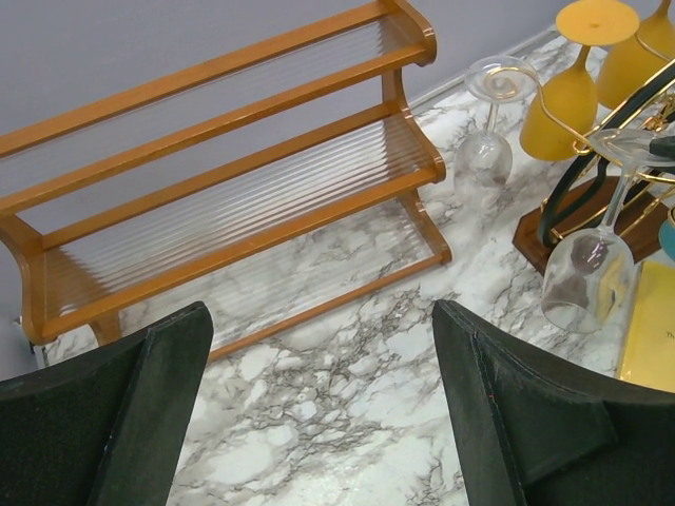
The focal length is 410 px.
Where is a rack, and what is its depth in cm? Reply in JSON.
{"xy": [151, 242], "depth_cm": 50.1}
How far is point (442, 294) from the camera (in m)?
0.576
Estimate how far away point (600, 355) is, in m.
0.509
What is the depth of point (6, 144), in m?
0.395
